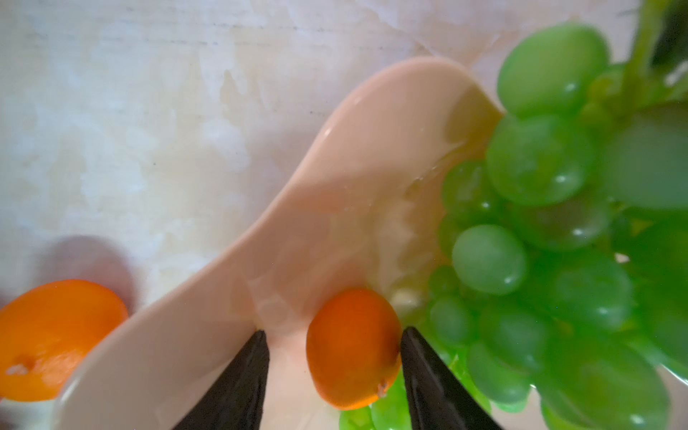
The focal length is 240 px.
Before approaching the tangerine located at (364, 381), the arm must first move 0.009 m to the right and 0.001 m down.
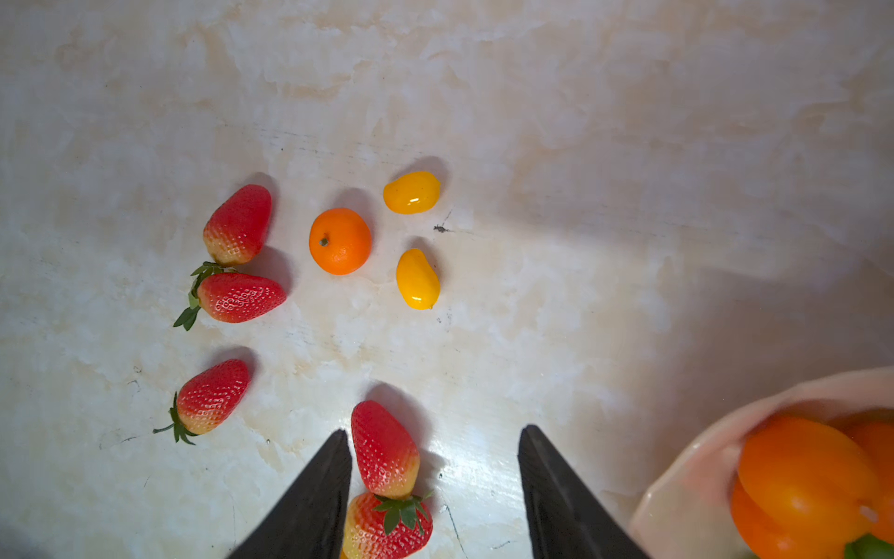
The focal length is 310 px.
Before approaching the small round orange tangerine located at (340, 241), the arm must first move 0.065 m to the left and 0.012 m up.
